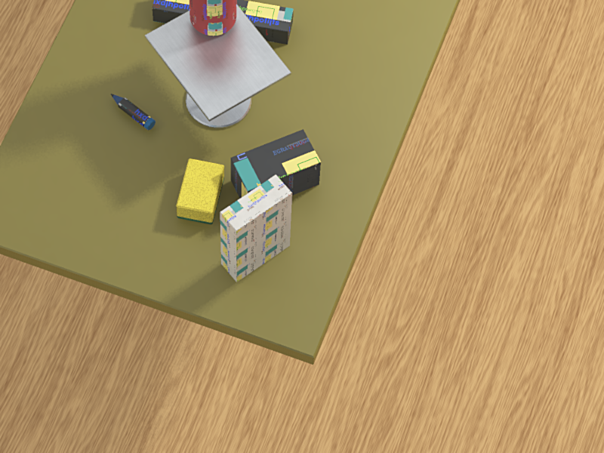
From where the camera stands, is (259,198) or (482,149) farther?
(482,149)

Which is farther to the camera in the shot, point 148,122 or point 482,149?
point 482,149

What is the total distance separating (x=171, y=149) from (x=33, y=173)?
21.5 centimetres

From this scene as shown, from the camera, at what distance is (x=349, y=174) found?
9.814 ft

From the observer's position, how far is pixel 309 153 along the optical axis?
2922mm

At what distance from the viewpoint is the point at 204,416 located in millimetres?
3776

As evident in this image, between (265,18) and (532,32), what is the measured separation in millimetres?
1262

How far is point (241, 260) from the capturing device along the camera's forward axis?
9.340 ft

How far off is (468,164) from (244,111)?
1109 millimetres

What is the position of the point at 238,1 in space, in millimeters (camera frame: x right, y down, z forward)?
(-101, -357, 3084)

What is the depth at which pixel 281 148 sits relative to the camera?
292.5cm

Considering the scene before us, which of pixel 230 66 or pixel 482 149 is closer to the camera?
pixel 230 66

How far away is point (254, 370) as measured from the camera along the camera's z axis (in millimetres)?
3823

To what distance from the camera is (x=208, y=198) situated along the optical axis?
2.920 metres

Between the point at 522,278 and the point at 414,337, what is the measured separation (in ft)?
0.842

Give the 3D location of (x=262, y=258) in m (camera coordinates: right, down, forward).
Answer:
(-0.059, 0.048, 2.898)

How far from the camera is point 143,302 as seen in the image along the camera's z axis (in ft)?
9.526
